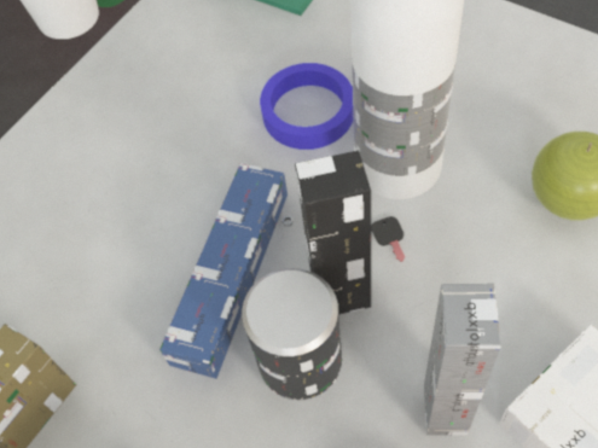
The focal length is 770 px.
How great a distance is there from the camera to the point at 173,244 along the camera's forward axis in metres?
0.758

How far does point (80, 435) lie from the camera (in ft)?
2.181

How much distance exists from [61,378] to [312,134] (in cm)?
33.4

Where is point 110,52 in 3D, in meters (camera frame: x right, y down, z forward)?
(-0.217, -0.198, 0.900)

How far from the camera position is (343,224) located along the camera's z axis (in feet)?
1.875

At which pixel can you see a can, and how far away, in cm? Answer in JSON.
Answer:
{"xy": [294, 332], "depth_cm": 57.9}

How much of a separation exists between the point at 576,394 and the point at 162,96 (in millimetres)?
528

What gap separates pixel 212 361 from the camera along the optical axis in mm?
655

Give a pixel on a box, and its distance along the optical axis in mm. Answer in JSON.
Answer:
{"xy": [460, 356], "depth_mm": 490}

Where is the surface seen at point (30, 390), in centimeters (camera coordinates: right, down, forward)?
(-21.7, 13.5, 62.9)

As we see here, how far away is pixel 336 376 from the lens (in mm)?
661

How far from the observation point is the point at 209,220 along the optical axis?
2.523ft

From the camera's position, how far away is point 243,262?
2.280 feet

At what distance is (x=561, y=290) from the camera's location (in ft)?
2.292
